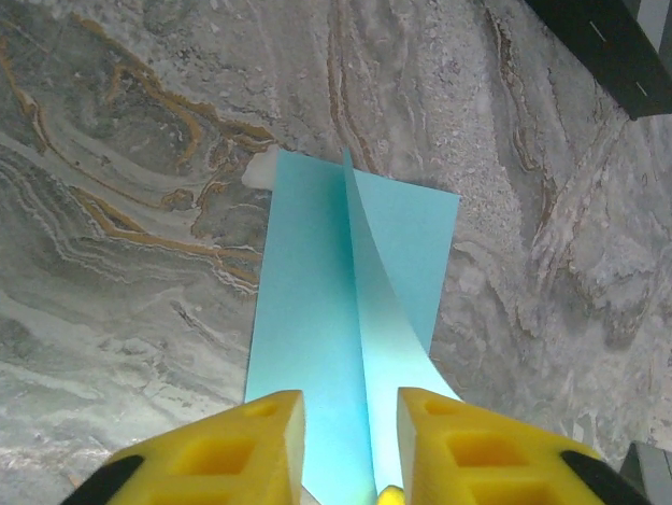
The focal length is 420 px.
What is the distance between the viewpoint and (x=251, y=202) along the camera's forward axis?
144 mm

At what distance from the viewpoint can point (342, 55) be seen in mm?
158

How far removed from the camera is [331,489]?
0.610 feet

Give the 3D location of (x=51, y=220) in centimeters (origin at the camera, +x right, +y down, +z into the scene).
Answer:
(-7.4, -0.8, 11.0)

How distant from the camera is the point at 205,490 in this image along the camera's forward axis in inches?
2.29

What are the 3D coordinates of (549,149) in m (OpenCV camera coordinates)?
(0.135, -0.065, 0.262)

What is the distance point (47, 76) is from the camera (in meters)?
0.106

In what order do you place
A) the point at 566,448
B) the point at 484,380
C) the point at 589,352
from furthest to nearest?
1. the point at 589,352
2. the point at 484,380
3. the point at 566,448

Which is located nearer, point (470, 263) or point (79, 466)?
point (79, 466)

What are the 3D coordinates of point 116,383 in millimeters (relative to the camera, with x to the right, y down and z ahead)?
(-65, 39, 126)

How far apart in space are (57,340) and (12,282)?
19 millimetres

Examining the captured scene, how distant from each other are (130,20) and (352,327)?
0.132 meters

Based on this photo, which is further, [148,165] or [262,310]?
[262,310]

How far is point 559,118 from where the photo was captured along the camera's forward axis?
0.868 feet

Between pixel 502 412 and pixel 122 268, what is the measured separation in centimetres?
24.8

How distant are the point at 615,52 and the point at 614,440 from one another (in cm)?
37.5

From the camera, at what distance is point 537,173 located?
25.6 cm

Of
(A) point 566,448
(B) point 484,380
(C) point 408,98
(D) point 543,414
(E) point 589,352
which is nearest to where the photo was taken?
(A) point 566,448

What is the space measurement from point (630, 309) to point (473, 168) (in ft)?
0.970

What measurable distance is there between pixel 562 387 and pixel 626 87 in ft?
0.735

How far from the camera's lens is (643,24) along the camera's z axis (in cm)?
22.5

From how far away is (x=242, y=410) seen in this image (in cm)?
7.9

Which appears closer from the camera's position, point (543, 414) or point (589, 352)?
point (543, 414)
